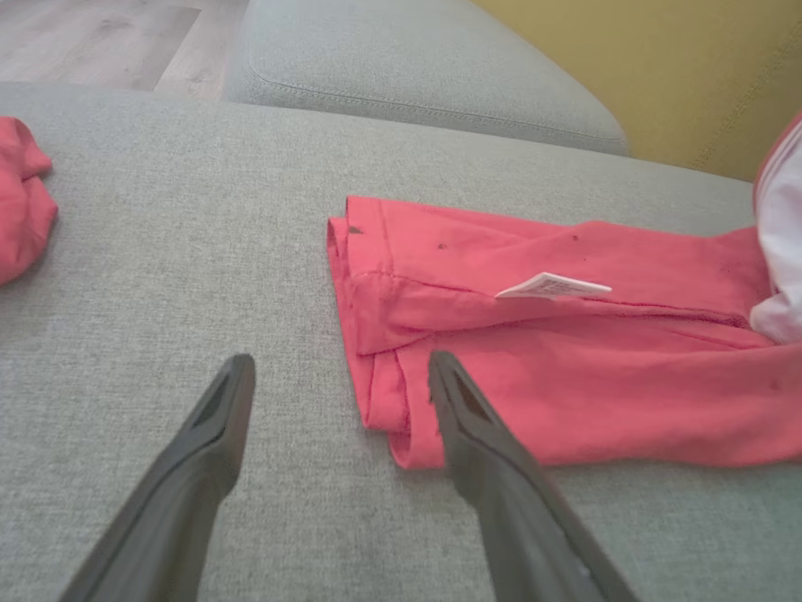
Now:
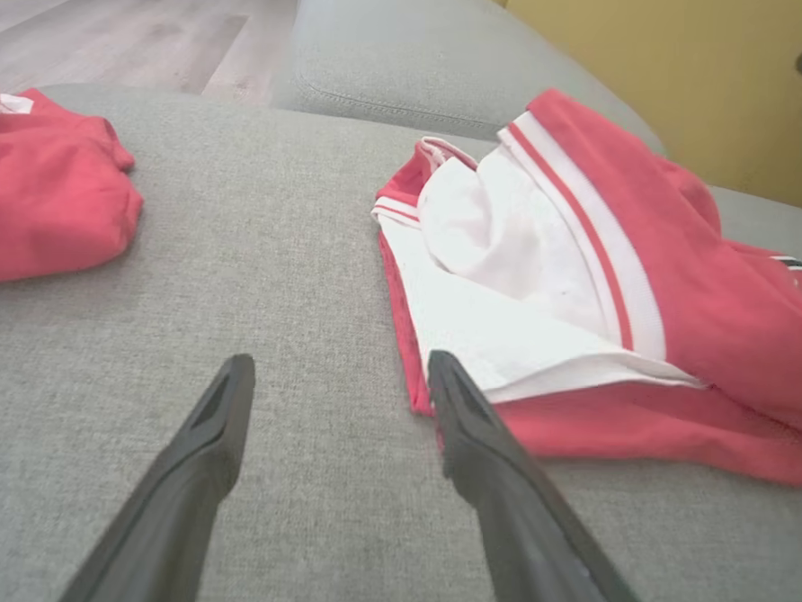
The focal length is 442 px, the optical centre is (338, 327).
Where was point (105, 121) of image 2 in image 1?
[17, 122]
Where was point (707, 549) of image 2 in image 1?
[684, 562]
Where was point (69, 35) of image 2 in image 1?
[12, 33]
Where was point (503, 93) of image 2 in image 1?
[459, 79]
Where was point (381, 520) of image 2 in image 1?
[326, 563]
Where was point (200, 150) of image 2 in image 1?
[129, 149]
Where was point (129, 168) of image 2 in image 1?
[44, 172]
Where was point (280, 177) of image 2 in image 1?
[216, 175]
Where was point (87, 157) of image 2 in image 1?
out of view
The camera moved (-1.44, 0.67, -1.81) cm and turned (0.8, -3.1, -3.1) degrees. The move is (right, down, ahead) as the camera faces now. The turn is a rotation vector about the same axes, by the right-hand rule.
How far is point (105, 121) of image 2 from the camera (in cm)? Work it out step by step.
In image 1: (17, 122)
Lens distortion: too large to triangulate
Depth by eye ≈ 24.8 cm
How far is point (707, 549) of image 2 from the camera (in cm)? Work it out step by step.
In image 1: (684, 562)
Lens distortion: too large to triangulate
Depth by eye ≈ 15.1 cm
